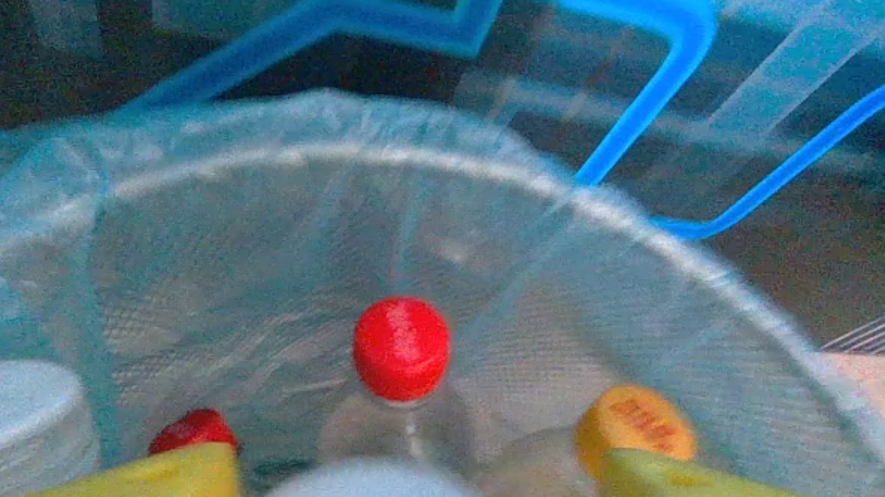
After rotating the image a quarter turn to the left, would the white cap at (11, 421) sit below or above the bottle at (402, 333)? Return JSON.
Answer:
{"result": "below"}
Which side edge of the image does the bottle at (402, 333) fail to be nearer to than the white cap at (11, 421), left or right? Return JSON.
Answer:
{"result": "left"}
